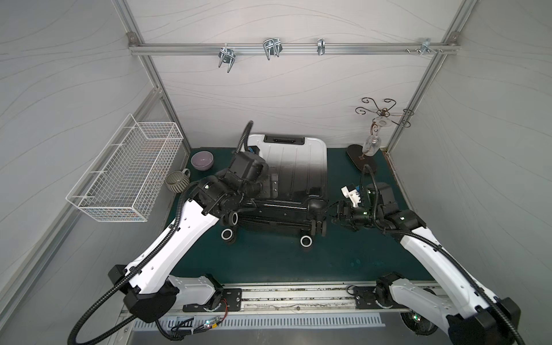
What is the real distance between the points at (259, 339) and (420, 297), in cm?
50.4
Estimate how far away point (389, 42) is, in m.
0.831
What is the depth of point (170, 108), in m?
1.018
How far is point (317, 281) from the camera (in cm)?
80.8
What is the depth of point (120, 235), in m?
0.726
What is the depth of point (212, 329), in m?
0.691
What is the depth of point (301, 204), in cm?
75.5
